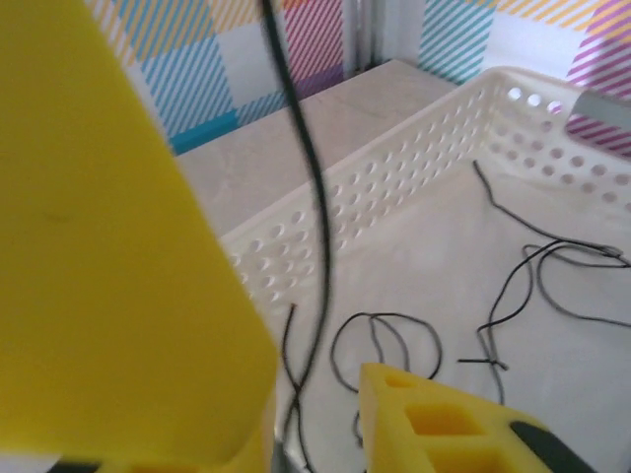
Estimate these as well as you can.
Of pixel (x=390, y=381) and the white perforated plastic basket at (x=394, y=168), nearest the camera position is pixel (x=390, y=381).
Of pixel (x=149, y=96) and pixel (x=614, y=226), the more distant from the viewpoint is pixel (x=149, y=96).
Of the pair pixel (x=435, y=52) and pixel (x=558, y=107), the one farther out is pixel (x=435, y=52).
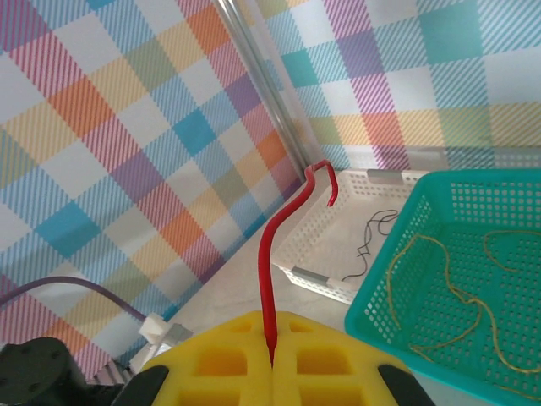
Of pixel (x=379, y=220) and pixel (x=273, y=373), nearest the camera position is pixel (x=273, y=373).
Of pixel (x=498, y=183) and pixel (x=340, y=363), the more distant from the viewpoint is pixel (x=498, y=183).
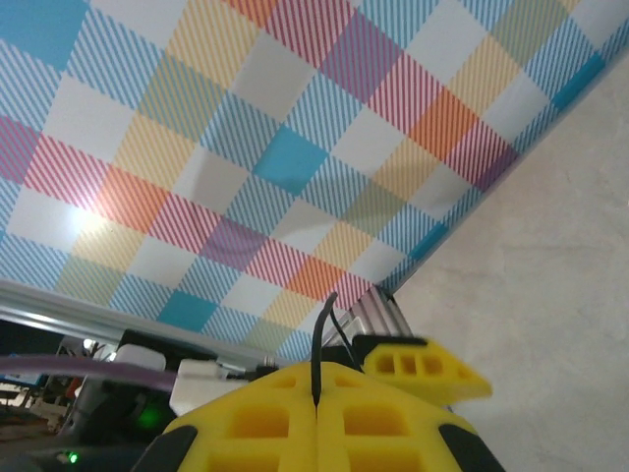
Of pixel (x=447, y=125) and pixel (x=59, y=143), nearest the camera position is pixel (x=59, y=143).
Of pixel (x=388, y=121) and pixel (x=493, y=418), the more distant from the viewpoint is pixel (x=388, y=121).
